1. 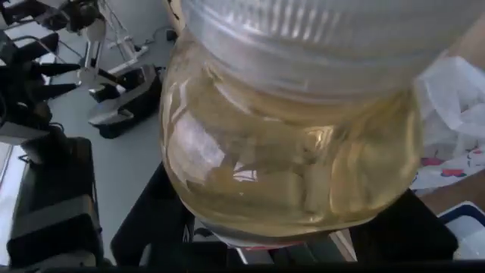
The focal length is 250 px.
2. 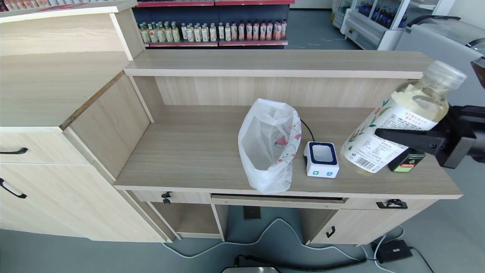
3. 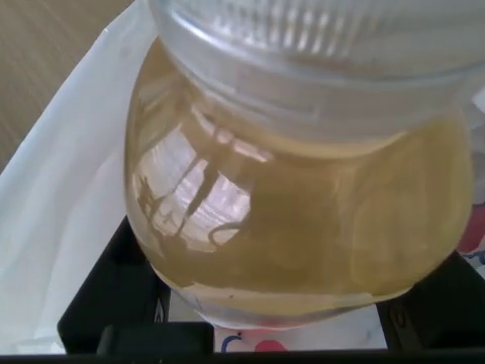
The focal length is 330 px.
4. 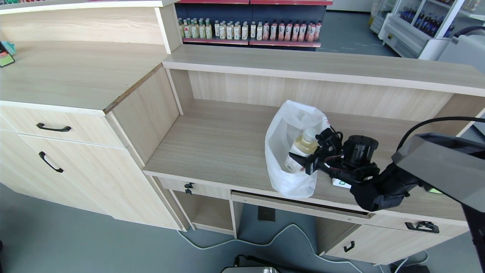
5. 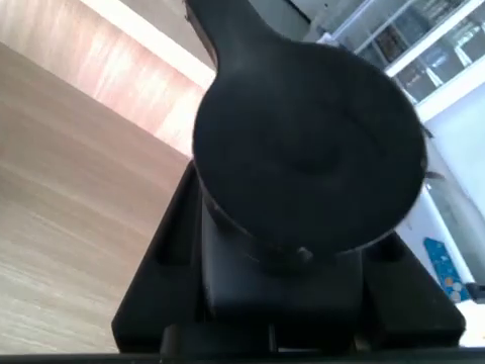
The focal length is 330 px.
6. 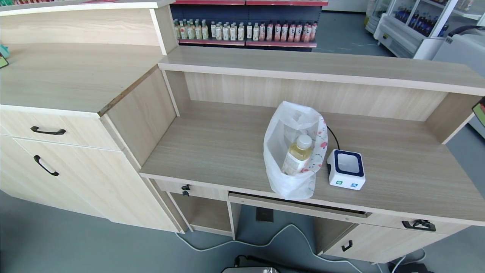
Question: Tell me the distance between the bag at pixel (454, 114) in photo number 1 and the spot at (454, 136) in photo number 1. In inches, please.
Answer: 1.6

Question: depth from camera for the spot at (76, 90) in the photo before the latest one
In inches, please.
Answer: 23.7

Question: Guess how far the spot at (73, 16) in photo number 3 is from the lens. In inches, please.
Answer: 15.3

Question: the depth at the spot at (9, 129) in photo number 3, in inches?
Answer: 11.2

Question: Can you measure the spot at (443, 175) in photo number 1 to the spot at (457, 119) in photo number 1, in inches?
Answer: 6.2

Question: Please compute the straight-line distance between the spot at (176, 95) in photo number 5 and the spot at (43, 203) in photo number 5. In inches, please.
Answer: 11.7

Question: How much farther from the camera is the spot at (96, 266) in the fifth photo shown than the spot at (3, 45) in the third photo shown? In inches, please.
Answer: 3.3

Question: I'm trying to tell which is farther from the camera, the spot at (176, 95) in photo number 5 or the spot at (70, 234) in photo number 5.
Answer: spot at (176, 95) in photo number 5

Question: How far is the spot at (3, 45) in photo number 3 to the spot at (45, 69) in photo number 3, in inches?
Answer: 3.1

